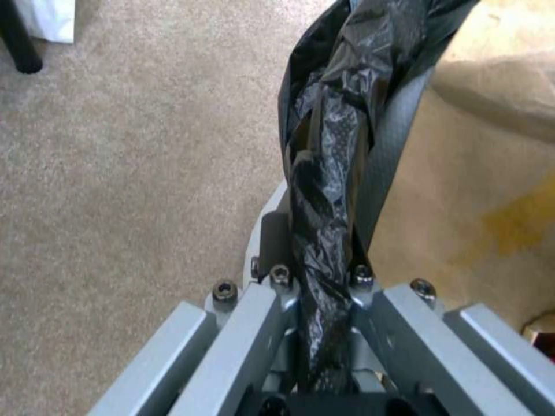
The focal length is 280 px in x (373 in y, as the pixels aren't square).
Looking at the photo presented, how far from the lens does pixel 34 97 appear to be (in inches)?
13.29

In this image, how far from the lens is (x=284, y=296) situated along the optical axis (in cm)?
9.6

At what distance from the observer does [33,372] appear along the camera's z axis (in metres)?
0.262

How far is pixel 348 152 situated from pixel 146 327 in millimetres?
284

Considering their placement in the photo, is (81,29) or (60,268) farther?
(81,29)

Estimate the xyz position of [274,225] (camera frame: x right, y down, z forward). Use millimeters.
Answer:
(-1, 5, 117)

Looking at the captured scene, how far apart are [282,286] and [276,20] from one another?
492 mm

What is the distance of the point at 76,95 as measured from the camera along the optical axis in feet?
1.163

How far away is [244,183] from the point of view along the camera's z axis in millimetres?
387

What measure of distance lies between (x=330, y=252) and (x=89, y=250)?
307mm

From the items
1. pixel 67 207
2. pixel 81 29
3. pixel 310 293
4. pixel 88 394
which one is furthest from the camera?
pixel 81 29

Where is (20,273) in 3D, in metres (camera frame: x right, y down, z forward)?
(-0.258, 0.050, 0.281)

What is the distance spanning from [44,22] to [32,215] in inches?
7.11

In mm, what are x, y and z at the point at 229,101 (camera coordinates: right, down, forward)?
(-72, -118, 421)

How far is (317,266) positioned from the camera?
95 millimetres

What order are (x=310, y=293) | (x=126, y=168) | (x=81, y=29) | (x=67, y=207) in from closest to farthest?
(x=310, y=293)
(x=67, y=207)
(x=126, y=168)
(x=81, y=29)

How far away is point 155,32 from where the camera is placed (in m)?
0.421

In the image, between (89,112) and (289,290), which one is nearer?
(289,290)

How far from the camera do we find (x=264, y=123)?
1.403 ft

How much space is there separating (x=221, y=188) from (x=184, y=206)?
0.051 meters

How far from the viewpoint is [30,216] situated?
0.979 feet

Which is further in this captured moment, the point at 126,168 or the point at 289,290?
the point at 126,168

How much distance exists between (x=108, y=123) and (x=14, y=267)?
0.154 meters
